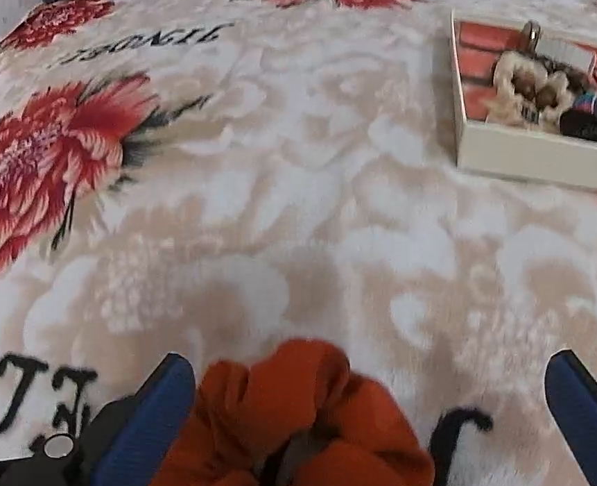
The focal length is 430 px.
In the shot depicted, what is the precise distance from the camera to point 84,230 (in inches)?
9.72

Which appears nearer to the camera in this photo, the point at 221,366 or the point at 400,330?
the point at 221,366

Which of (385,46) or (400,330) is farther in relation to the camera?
(385,46)

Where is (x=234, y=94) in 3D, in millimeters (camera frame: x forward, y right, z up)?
(340, -56, 122)

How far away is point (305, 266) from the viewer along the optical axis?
0.211 m

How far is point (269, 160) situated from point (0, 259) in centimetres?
20.1

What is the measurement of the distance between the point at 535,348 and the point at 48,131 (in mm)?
412

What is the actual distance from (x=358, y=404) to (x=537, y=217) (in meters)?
0.158

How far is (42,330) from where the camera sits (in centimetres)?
20.1

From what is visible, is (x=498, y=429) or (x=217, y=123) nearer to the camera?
(x=498, y=429)

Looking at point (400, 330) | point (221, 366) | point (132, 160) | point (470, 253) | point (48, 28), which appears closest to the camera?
point (221, 366)

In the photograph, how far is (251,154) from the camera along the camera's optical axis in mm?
278

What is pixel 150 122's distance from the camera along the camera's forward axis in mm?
322

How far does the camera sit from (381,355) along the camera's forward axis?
0.575 ft

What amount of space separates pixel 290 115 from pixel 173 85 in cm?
13.3

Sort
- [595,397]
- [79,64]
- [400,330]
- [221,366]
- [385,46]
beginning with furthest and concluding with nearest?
1. [79,64]
2. [385,46]
3. [400,330]
4. [221,366]
5. [595,397]

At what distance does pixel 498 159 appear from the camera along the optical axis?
0.758 ft

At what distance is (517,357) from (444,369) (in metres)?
0.035

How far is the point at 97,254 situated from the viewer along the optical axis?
232 millimetres

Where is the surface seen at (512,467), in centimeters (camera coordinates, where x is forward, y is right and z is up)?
(13.5, 7.9, -8.9)

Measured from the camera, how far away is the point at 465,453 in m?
0.142

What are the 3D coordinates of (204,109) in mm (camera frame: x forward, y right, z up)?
(327, -77, 105)

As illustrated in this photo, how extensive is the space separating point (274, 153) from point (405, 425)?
0.191 meters
